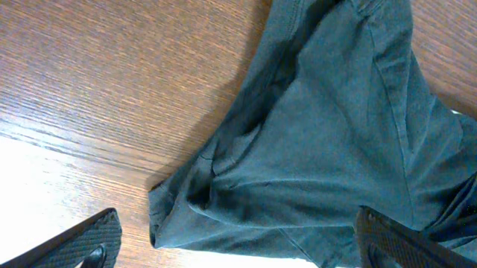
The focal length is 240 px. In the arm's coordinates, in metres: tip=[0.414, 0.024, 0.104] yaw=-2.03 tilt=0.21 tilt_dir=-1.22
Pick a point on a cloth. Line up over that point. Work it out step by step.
Cloth: pixel (337, 138)
Going straight down, the gripper lands at: (219, 140)
Error right in the image ≈ 0.094 m
Error up in the image ≈ 0.001 m
Image right, in the arm's axes = (cos(yaw), sin(yaw)) = (cos(-2.03), sin(-2.03)) = (-0.443, -0.896)
Image up, in the arm's axes = (-sin(yaw), cos(yaw)) = (0.896, -0.443)
Move = error right * image right + error up * image up = 0.094 * (-0.443, -0.896) + 0.001 * (0.896, -0.443) = (-0.041, -0.085) m
Goal = tip + move = (0.414, 0.024) + (-0.041, -0.085) = (0.373, -0.061) m
Length of the move = sqrt((-0.041)^2 + (-0.085)^2) = 0.094 m
Already lined up (within 0.02 m)? 0.094 >= 0.02, so no
